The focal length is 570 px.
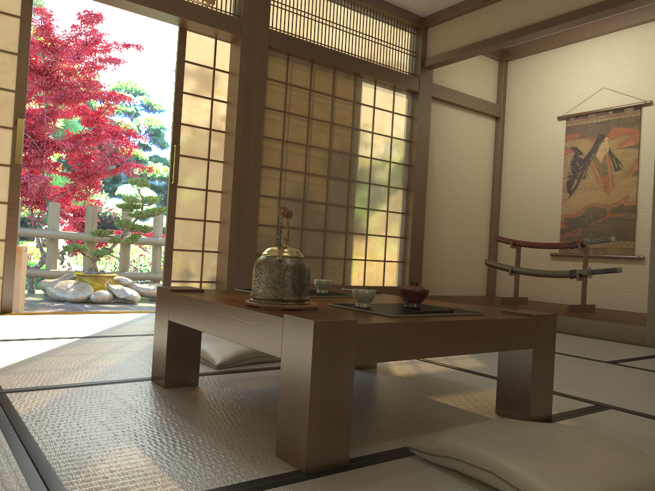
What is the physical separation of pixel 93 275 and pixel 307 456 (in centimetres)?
515

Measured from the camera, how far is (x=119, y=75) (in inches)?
402

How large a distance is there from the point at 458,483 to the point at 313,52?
172 inches

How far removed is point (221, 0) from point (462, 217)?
11.1ft

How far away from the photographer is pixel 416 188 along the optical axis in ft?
19.0

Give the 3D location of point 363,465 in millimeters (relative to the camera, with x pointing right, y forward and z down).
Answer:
(85, 1365, 530)

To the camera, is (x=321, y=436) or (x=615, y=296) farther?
(x=615, y=296)

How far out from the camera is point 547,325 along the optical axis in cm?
186

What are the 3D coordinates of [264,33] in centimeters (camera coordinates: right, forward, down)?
(-52, 470, -176)

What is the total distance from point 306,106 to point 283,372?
4005mm

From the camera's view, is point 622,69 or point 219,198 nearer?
point 219,198

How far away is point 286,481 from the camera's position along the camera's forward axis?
4.08 feet

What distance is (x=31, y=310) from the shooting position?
4.76m

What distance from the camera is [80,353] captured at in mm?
2512

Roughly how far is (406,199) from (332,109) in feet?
4.10

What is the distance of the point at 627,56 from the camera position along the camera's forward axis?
18.2 feet

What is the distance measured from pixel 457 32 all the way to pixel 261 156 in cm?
237

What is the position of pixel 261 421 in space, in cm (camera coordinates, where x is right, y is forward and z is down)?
(-19, 167, 52)

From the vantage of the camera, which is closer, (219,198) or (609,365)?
(609,365)

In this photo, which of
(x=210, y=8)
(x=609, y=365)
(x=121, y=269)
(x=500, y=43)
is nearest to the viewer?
(x=609, y=365)

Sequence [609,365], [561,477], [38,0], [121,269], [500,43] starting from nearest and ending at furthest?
[561,477], [609,365], [500,43], [121,269], [38,0]

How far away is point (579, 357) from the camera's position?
3.23 metres

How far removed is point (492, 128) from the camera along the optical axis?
21.8 ft
